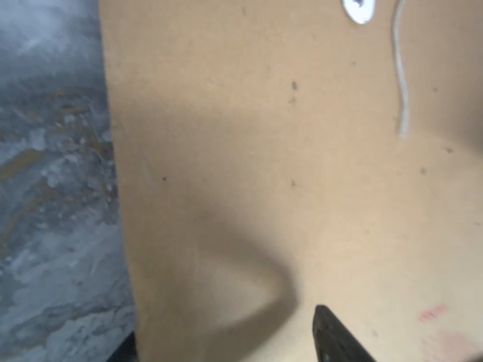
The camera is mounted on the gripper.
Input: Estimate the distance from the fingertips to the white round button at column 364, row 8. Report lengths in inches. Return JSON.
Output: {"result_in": 6.2}
